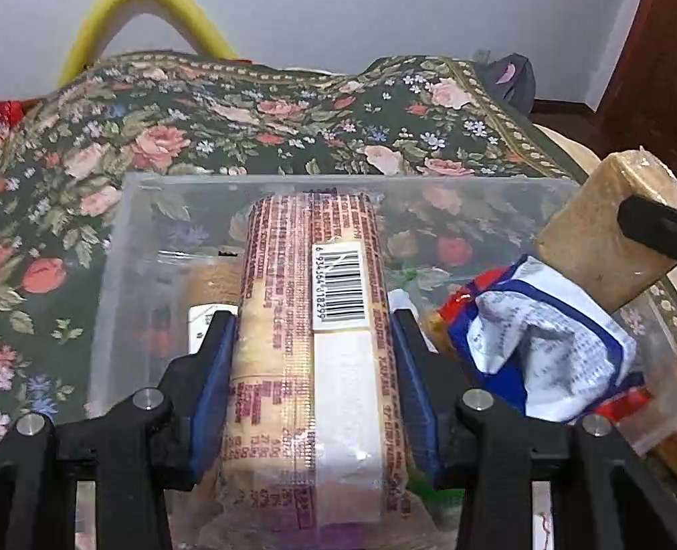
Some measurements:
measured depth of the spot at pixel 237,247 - 7.7 in
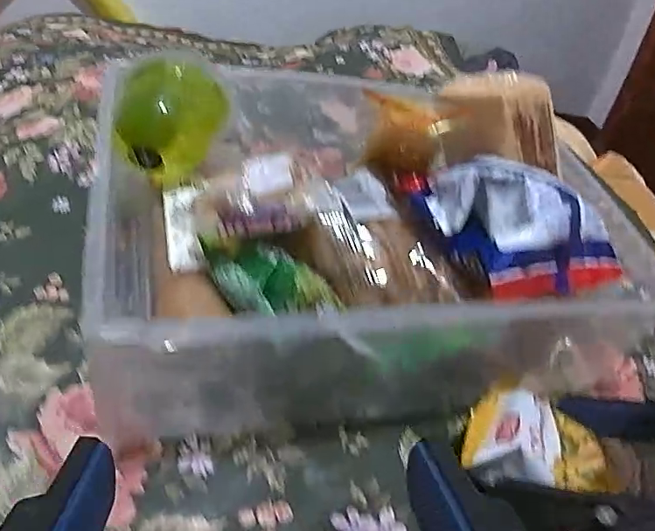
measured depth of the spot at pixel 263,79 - 9.9 in
